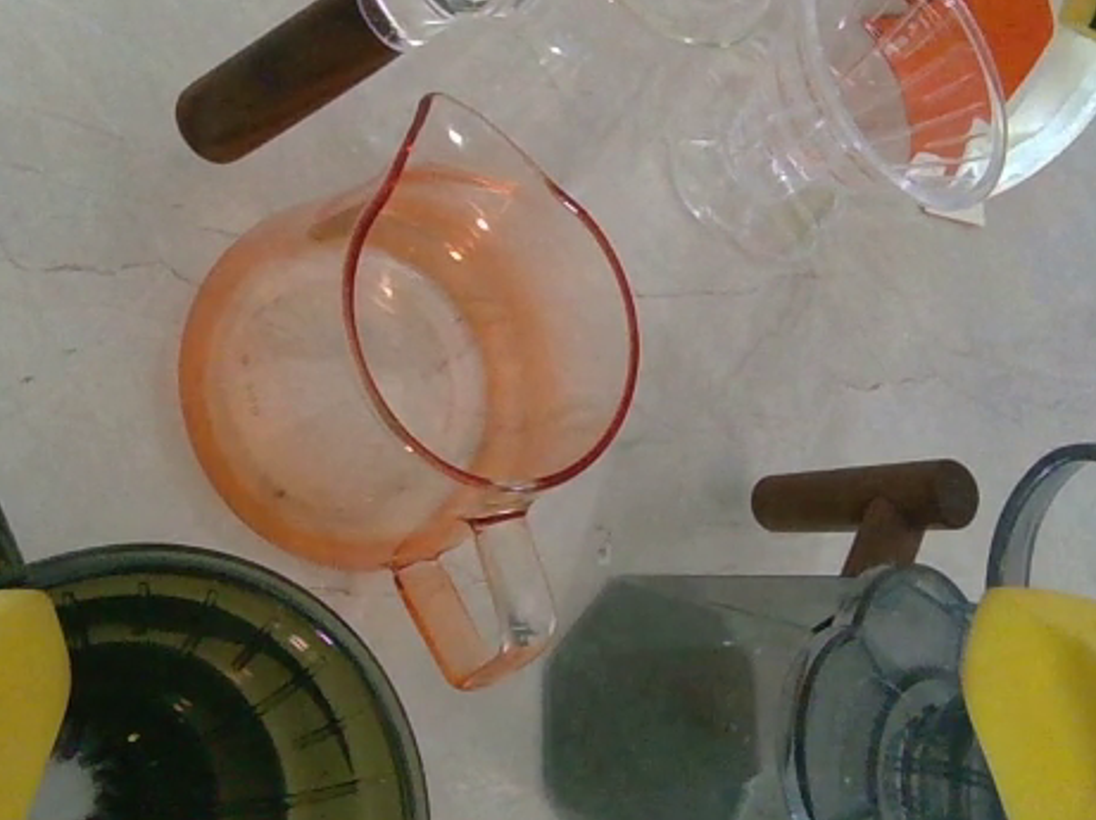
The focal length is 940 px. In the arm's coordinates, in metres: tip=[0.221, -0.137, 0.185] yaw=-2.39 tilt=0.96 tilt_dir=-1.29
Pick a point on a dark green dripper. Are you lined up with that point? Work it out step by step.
Dark green dripper: pixel (212, 728)
Going straight down, the gripper lands at: (218, 645)
Error right in the image ~ 0.008 m
Error up in the image ~ -0.015 m
Image right, in the arm's axes = (cos(yaw), sin(yaw)) = (cos(-2.39), sin(-2.39)) = (-0.731, -0.683)
Image up, in the arm's axes = (-sin(yaw), cos(yaw)) = (0.683, -0.731)
Move = error right * image right + error up * image up = 0.008 * (-0.731, -0.683) + (-0.015) * (0.683, -0.731) = (-0.016, 0.006) m
New position = tip + move = (0.221, -0.137) + (-0.016, 0.006) = (0.205, -0.131) m
Distance to move = sqrt((-0.016)**2 + 0.006**2) = 0.017 m
Lined up (within 0.02 m)? 0.017 < 0.02, so yes
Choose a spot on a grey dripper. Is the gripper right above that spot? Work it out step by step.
Grey dripper: pixel (878, 690)
Going straight down, the gripper lands at: (218, 645)
Error right in the image ~ 0.138 m
Error up in the image ~ -0.011 m
Image right, in the arm's axes = (cos(yaw), sin(yaw)) = (cos(-2.39), sin(-2.39)) = (-0.731, -0.683)
Image up, in the arm's axes = (-sin(yaw), cos(yaw)) = (0.683, -0.731)
Move = error right * image right + error up * image up = 0.138 * (-0.731, -0.683) + (-0.011) * (0.683, -0.731) = (-0.108, -0.086) m
New position = tip + move = (0.221, -0.137) + (-0.108, -0.086) = (0.113, -0.223) m
Distance to move = sqrt((-0.108)**2 + (-0.086)**2) = 0.138 m
Lined up (within 0.02 m)? 0.138 >= 0.02, so no
